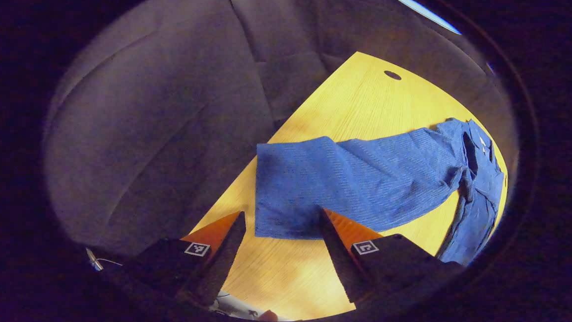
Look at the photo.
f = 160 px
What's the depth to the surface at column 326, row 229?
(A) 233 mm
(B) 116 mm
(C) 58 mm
(B)
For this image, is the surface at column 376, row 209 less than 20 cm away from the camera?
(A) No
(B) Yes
(B)
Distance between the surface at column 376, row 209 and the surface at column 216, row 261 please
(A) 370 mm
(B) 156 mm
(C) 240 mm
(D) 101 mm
(B)
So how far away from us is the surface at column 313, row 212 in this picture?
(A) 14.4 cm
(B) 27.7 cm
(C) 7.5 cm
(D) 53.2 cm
(A)
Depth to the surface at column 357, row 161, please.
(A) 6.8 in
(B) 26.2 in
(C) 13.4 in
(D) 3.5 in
(A)
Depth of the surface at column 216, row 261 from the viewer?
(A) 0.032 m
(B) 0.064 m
(B)
